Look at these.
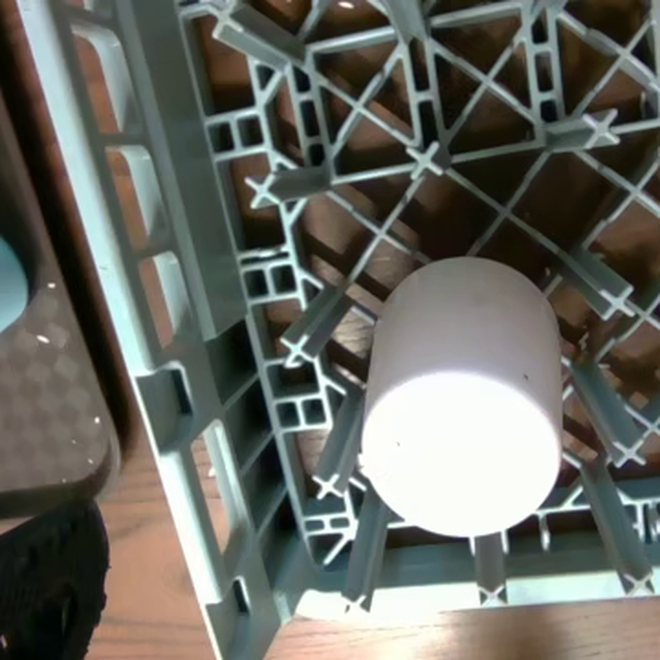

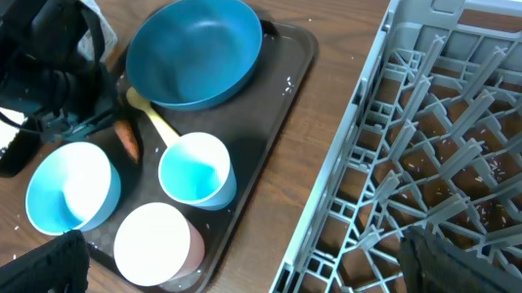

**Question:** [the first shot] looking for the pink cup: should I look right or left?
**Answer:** right

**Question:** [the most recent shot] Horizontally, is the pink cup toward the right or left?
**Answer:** left

